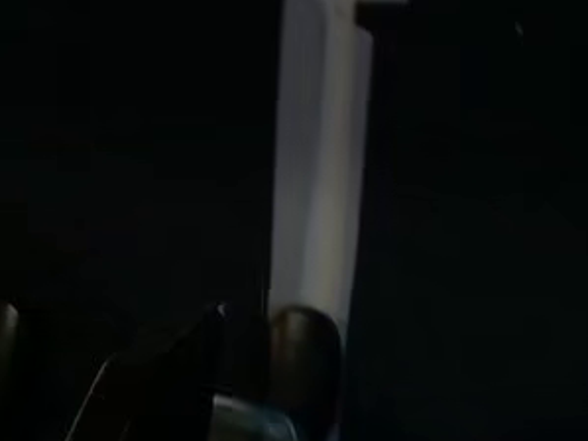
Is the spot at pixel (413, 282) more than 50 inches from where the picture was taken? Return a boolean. false
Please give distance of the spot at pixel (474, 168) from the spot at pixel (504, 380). 6.9 inches
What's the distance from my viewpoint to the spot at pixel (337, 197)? 26.3 inches
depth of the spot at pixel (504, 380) 25.3 inches
